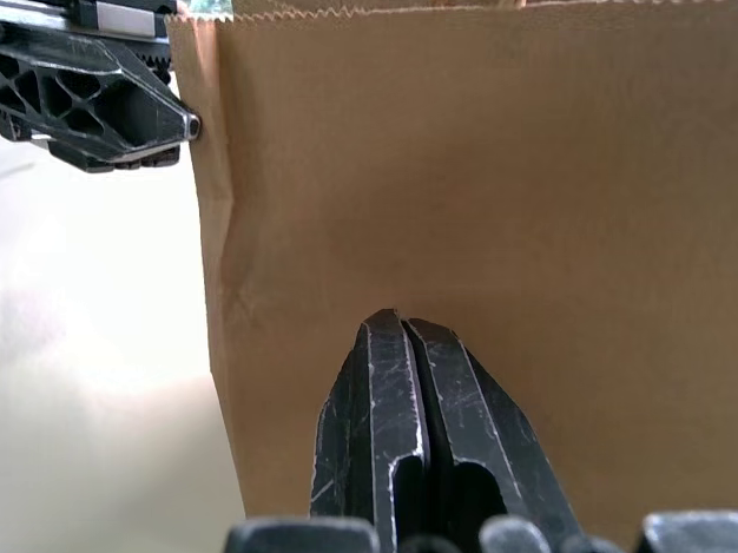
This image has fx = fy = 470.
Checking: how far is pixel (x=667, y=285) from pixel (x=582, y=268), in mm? 15 mm.
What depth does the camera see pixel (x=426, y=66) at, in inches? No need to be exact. 3 in.
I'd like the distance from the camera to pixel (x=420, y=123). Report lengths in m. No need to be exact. 0.08 m.
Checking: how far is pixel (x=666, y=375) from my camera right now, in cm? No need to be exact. 9 cm.
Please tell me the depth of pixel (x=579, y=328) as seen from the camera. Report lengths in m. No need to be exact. 0.09 m.
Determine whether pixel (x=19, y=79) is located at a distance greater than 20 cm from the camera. No.
